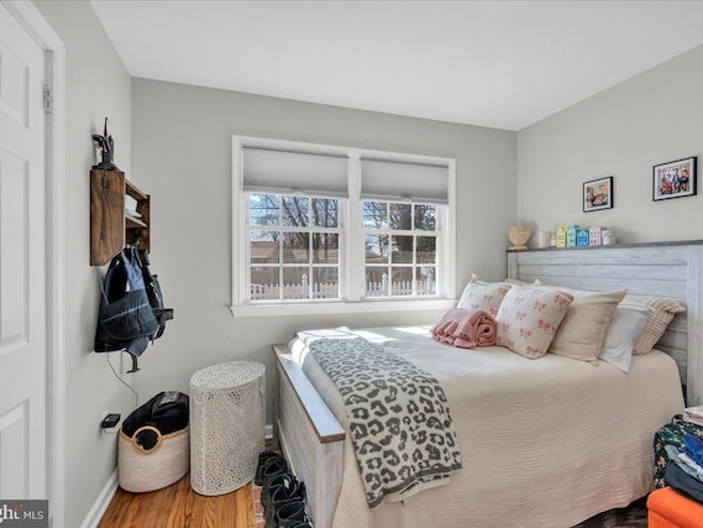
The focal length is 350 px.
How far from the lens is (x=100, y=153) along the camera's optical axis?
1.92 metres

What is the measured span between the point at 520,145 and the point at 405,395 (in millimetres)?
3036

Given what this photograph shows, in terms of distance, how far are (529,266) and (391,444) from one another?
2493 mm

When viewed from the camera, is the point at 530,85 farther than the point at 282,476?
Yes

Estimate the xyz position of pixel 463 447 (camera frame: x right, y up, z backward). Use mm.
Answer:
(501, -813, -1551)

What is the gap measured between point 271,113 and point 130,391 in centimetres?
229

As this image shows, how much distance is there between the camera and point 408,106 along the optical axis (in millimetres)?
2974

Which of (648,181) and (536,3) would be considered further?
(648,181)

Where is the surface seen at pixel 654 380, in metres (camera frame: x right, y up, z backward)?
(1.76, -0.67, -2.00)

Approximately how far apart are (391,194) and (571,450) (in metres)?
2.23

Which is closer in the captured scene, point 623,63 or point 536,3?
point 536,3

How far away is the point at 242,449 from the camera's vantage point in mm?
2132

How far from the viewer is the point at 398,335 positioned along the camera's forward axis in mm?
2604

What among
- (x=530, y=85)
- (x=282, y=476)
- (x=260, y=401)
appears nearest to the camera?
(x=282, y=476)

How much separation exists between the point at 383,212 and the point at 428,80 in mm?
1118

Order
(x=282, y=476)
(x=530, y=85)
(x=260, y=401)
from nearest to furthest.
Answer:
1. (x=282, y=476)
2. (x=260, y=401)
3. (x=530, y=85)

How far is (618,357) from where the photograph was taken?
6.53 feet

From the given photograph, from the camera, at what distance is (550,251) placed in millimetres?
3014

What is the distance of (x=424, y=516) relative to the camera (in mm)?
1440

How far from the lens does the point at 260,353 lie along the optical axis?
278 cm

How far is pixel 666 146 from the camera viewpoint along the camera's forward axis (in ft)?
7.55

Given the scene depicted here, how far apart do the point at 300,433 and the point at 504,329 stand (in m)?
1.42

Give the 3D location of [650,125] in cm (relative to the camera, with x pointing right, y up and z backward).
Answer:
(207, 96, -239)
